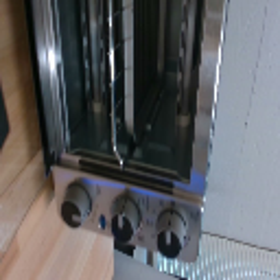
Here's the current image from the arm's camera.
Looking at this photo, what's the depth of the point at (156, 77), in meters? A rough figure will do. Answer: 0.49 meters.
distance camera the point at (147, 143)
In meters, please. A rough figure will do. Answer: It's about 0.36 meters away.
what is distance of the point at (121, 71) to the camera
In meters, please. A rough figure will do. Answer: Estimated at 0.31 meters.
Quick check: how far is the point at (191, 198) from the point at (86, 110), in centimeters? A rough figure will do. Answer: I get 20 centimeters.
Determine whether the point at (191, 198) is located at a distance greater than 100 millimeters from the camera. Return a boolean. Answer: True
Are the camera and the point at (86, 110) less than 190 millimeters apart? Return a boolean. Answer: False
